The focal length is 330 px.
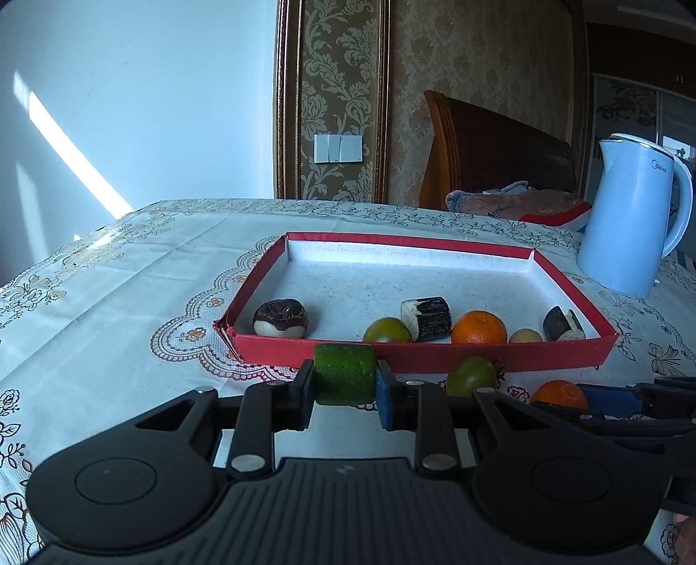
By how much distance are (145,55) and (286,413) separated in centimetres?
97.2

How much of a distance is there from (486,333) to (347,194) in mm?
904

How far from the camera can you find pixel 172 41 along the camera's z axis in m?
0.598

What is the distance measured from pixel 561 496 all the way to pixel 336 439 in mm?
148

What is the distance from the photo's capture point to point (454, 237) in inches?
19.53

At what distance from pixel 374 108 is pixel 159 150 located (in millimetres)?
686

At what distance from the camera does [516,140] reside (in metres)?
1.431

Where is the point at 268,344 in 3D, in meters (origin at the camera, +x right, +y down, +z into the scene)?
(-0.050, 0.037, 0.210)

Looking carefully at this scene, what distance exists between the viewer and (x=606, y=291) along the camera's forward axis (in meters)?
0.343

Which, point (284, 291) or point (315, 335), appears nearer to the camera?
point (315, 335)

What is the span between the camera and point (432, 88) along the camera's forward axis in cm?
111.5

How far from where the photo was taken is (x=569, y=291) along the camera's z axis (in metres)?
0.287

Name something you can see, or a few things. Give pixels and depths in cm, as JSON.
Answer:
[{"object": "white cloth", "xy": [130, 270], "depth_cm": 35.9}, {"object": "headboard", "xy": [491, 157], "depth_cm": 130.4}]

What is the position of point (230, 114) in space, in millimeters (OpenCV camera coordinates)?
(-316, -486, 777)

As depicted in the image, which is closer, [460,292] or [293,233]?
[460,292]

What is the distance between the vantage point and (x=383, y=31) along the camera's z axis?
33.33 inches

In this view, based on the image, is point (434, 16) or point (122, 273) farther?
point (434, 16)

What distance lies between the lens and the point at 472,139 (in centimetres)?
120.3
